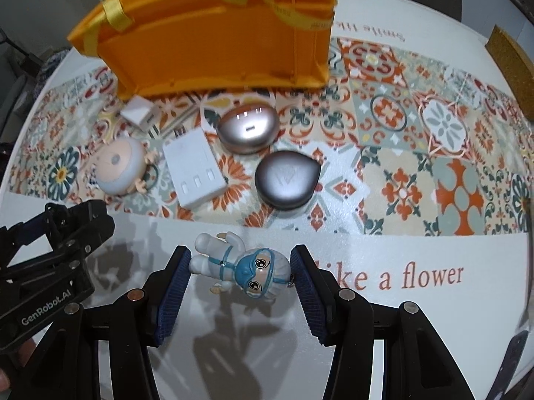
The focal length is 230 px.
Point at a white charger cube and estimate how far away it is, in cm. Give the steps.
Position in the image: (196, 177)
Opposite edges: (171, 178), (215, 159)
Size in the image = sqrt((215 - 171)^2 + (178 - 159)^2) = 48 px
True size: about 4.8 cm
Depth = focal length * true size / size in the image = 230 * 4.8 / 48 = 23.0 cm
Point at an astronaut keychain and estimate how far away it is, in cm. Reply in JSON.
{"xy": [260, 271], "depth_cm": 9.4}
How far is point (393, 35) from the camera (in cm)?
25.9
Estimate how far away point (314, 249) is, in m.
0.191
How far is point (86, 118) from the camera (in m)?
0.312
